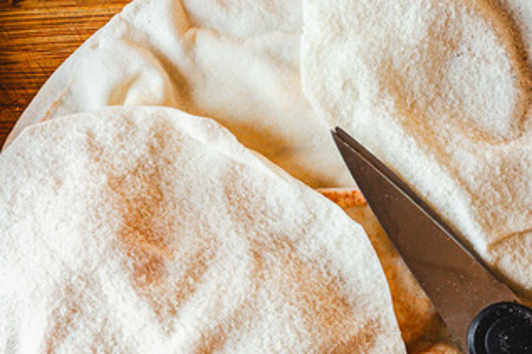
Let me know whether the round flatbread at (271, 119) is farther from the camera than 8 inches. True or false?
True.

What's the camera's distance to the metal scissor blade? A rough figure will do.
Roughly 15 inches.

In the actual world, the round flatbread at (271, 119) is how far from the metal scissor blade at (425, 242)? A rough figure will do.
Roughly 3 inches.

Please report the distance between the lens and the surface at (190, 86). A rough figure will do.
Roughly 16 inches.

